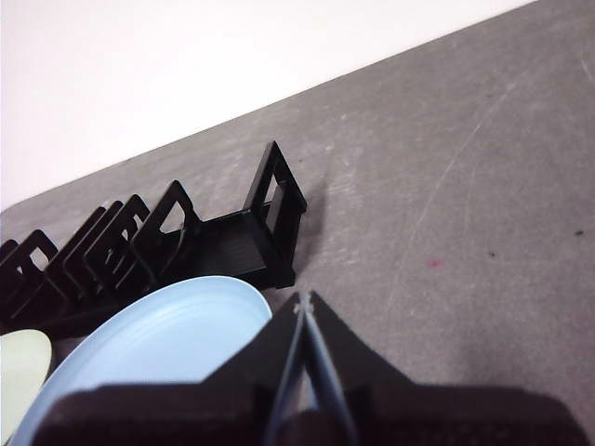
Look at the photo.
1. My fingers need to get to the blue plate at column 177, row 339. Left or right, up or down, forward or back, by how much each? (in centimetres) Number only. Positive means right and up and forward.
-9.7, -12.8, 15.1
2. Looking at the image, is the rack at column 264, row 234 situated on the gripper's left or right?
left
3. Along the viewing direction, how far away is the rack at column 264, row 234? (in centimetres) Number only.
31.6
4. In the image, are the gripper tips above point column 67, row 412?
yes
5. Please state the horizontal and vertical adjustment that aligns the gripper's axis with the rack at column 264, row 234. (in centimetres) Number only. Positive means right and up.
-3.0, -5.1
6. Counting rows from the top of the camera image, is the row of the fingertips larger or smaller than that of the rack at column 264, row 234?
larger
